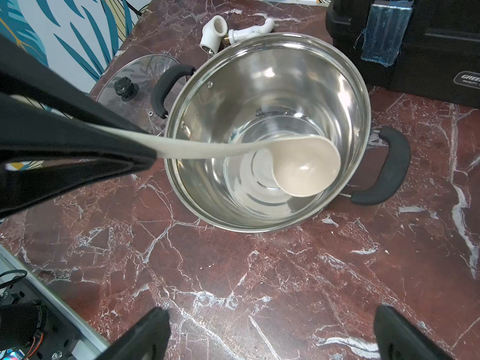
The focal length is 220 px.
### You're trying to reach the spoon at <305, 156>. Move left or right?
Right.

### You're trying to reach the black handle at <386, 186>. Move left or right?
Right.

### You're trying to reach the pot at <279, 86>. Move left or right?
Right.

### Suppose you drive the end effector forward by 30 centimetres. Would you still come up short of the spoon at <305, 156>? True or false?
False.

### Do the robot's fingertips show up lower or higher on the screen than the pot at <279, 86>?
Lower.

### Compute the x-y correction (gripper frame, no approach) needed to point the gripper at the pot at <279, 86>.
14 millimetres to the right; 72 millimetres up.

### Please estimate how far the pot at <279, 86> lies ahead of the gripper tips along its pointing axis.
Roughly 316 millimetres.

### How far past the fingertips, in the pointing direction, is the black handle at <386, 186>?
Roughly 128 millimetres.

